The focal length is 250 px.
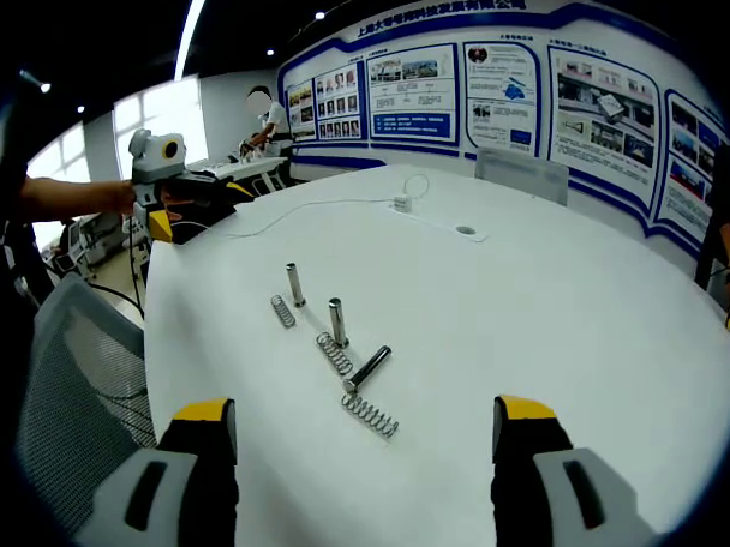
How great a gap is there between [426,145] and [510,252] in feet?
7.444

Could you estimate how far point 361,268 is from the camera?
383 millimetres

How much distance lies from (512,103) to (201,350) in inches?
91.63

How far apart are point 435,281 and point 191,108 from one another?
16.003 ft

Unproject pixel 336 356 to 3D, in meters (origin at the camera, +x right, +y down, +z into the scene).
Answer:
(-0.028, 0.082, 0.238)

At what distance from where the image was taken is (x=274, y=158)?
2136 mm

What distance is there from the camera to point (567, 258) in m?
0.389

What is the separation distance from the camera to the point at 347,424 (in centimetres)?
18.1

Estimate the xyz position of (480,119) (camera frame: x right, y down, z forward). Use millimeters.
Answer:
(988, -1335, 1716)

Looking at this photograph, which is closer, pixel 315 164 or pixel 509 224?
pixel 509 224

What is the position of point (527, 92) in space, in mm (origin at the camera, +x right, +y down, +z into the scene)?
(1255, -1422, 1278)

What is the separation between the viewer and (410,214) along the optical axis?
22.66 inches

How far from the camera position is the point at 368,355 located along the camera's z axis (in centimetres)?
24.4

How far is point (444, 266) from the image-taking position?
37.6 cm

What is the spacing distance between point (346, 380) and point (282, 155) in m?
2.653

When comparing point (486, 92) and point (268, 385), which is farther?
point (486, 92)

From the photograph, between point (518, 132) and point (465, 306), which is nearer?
point (465, 306)

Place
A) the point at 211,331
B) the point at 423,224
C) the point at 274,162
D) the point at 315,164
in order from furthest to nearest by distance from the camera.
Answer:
the point at 315,164, the point at 274,162, the point at 423,224, the point at 211,331

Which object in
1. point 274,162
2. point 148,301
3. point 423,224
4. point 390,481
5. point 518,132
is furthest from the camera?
point 274,162

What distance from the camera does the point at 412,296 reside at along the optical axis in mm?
320

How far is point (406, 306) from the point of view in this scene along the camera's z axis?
30.5 cm

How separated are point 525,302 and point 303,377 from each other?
0.957ft

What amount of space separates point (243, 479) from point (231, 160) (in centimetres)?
355.3
